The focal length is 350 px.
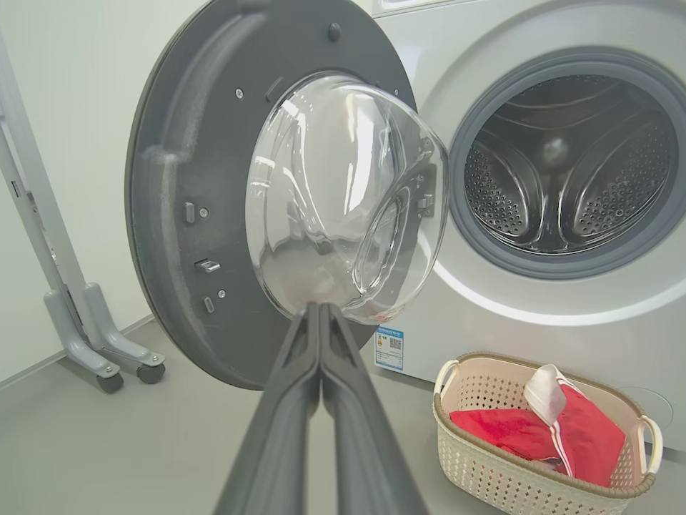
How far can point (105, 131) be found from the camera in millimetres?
819

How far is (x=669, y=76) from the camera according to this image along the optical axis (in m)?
0.431

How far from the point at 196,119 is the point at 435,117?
0.478 meters

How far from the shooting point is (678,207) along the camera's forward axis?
0.478 m

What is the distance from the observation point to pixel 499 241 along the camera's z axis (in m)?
0.589

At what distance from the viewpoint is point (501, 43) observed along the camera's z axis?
1.623 feet

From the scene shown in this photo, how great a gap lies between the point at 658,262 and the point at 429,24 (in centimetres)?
45.8

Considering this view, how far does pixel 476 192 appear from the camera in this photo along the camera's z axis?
0.591 metres

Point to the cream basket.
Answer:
(500,480)

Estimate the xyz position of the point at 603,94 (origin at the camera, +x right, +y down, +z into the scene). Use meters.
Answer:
(0.333, -0.209, 0.472)

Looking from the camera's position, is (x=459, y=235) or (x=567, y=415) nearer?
(x=567, y=415)

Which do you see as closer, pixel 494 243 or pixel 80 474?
pixel 80 474

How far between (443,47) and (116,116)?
773 millimetres

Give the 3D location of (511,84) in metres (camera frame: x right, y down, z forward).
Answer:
(0.230, -0.238, 0.504)

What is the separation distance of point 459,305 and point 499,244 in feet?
0.390

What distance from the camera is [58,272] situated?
732 mm

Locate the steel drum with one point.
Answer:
(572, 158)

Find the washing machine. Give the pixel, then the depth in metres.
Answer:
(607,343), 0.548 metres

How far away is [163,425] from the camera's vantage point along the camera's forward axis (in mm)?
528

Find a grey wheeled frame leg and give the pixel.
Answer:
(99,343)
